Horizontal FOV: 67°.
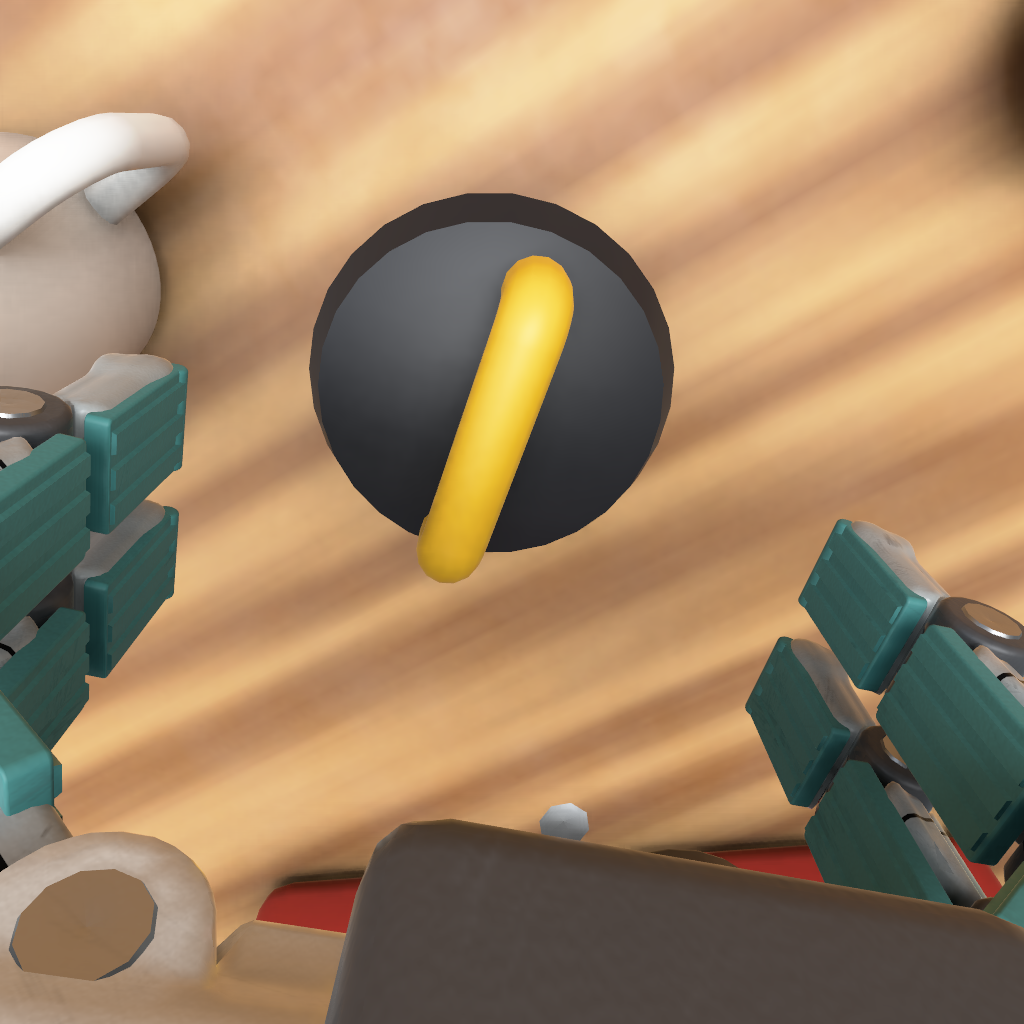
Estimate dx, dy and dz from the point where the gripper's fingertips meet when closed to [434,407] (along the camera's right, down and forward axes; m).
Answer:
(-0.012, -0.028, -0.003)

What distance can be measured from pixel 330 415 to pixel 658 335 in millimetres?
66

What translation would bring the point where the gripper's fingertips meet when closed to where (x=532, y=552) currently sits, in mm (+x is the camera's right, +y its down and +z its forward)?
(10, 6, 129)

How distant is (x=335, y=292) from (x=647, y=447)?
6.8cm

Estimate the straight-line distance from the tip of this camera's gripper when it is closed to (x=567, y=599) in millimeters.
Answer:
142

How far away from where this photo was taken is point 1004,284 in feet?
0.777

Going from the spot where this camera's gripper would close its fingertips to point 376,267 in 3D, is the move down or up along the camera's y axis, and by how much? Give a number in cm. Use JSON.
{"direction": "up", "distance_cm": 5.3}

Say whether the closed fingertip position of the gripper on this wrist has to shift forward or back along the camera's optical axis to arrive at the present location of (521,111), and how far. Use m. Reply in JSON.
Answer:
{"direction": "forward", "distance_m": 0.065}

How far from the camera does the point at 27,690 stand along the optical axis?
101 millimetres

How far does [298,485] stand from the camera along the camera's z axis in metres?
0.266

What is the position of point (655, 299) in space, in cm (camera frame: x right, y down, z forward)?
(2.8, -4.2, 15.2)

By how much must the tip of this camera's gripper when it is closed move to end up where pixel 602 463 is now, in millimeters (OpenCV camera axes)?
(21, -18, 6)

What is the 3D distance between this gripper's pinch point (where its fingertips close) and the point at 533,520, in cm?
1.5

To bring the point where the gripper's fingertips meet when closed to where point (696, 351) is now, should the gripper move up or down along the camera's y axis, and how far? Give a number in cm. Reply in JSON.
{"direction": "up", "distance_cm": 5.9}

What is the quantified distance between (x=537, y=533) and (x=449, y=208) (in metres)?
0.067

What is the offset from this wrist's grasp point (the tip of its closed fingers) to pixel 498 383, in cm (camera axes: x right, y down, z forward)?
(0.0, -2.9, -2.7)

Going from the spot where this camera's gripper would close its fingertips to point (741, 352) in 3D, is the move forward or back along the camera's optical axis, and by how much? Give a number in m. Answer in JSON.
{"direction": "forward", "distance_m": 0.096}

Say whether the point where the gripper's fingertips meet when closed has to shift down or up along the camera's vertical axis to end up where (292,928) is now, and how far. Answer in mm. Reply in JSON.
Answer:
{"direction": "down", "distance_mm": 21}

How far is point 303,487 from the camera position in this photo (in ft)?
0.875

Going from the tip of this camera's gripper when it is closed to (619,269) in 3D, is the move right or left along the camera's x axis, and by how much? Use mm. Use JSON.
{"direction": "right", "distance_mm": 23}
